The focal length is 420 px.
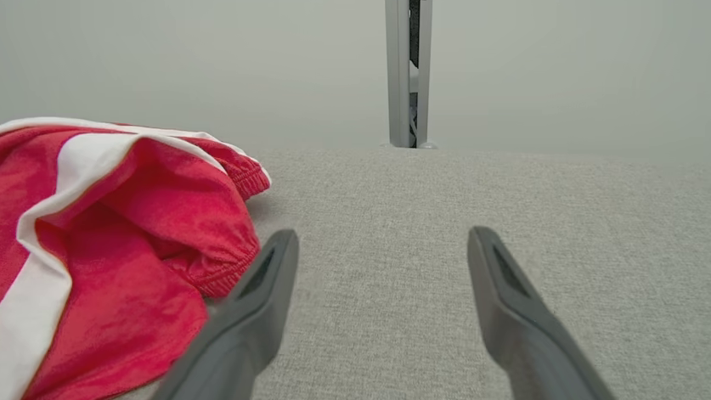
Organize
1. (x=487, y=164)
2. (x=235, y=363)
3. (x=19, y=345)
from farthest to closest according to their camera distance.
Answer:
(x=487, y=164), (x=19, y=345), (x=235, y=363)

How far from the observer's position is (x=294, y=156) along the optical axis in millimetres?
422

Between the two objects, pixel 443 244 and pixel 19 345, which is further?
pixel 443 244

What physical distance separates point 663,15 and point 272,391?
0.676 m

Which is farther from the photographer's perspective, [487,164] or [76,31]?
[76,31]

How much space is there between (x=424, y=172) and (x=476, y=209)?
0.245ft

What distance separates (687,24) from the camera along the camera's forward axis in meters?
0.546

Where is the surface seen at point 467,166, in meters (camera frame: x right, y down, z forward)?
(0.104, -0.032, 0.386)

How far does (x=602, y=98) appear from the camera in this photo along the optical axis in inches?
24.48

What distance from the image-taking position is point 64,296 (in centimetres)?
20.5

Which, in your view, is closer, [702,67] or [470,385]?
[470,385]

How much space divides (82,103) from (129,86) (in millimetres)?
112

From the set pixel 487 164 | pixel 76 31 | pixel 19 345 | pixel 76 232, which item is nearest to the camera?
pixel 19 345

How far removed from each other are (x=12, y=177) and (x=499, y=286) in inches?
9.51

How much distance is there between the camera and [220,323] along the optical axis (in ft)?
0.258

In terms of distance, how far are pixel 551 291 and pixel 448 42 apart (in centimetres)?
49.5

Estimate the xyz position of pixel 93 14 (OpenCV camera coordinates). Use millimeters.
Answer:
(-431, -304, 703)

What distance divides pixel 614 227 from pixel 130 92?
0.786m

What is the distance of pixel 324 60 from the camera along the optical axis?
2.215 feet

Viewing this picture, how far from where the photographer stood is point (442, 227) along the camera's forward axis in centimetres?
29.2

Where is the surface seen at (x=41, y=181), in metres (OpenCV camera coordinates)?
(-0.160, -0.010, 0.219)

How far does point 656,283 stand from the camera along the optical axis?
0.236 m

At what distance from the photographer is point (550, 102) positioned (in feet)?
2.108
